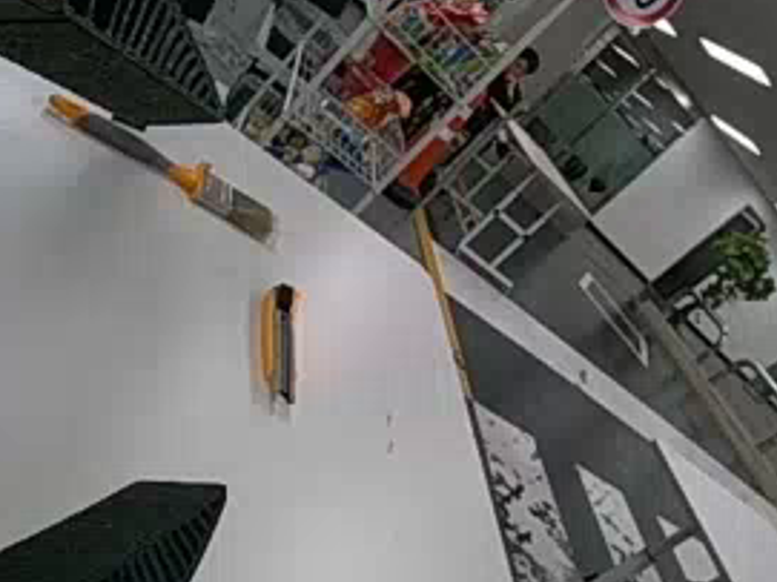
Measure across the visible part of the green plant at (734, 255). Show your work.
Real size ≈ 72.1 cm
Opposite edges: (731, 232), (740, 295)
Size in the image = √((740 - 731)² + (295 - 232)²) = 64 px
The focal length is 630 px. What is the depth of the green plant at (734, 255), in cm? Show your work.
Distance = focal length × real size / size in the image = 630 × 72.1 / 64 = 709.7 cm
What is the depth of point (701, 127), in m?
6.71
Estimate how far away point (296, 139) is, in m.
1.58
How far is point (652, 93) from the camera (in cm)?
668.1
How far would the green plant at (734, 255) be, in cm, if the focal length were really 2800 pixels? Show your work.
Distance = focal length × real size / size in the image = 2800 × 72.1 / 64 = 3154.4 cm
